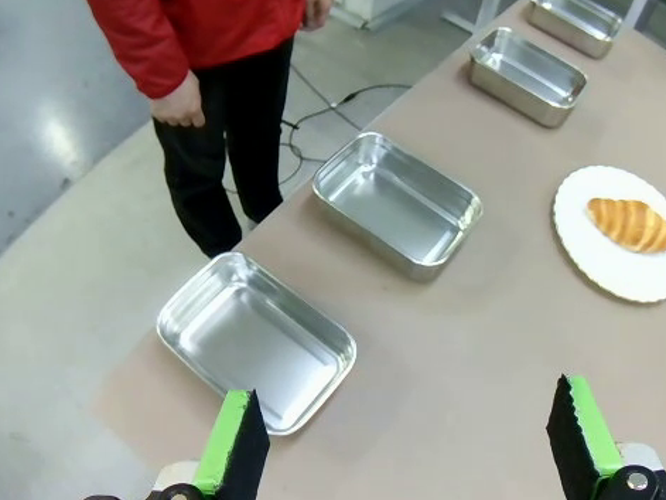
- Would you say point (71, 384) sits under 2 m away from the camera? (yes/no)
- Yes.
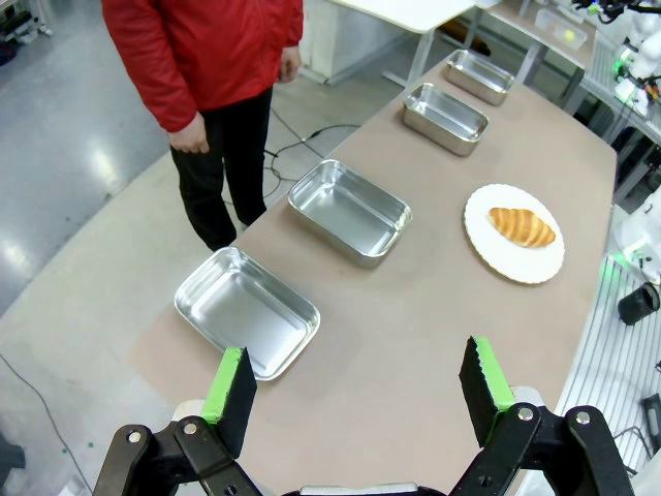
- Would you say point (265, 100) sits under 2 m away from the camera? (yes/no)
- Yes.
